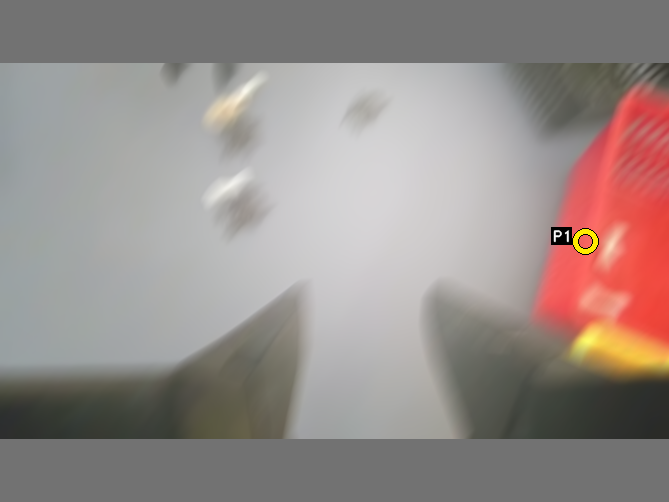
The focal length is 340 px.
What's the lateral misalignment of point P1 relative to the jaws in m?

0.123 m to the right

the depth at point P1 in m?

0.179 m

